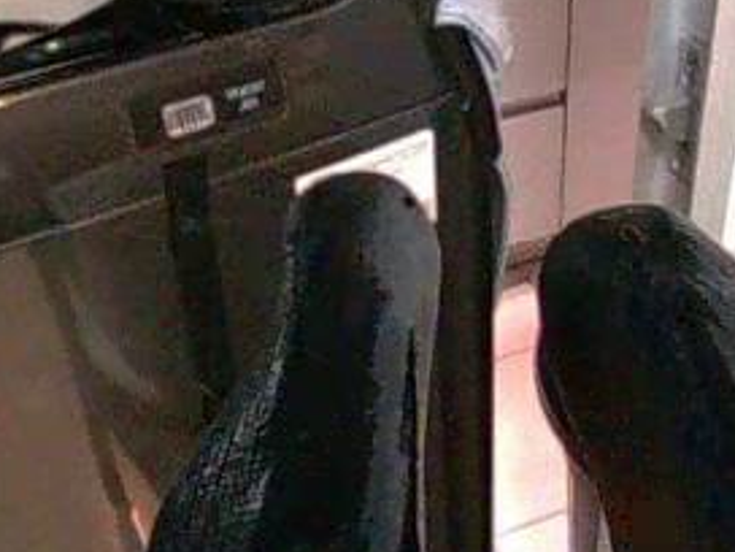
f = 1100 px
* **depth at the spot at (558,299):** 0.092 m
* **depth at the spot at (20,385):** 0.401 m
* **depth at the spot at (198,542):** 0.066 m
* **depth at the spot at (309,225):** 0.097 m
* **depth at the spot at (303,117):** 0.392 m
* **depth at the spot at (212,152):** 0.382 m
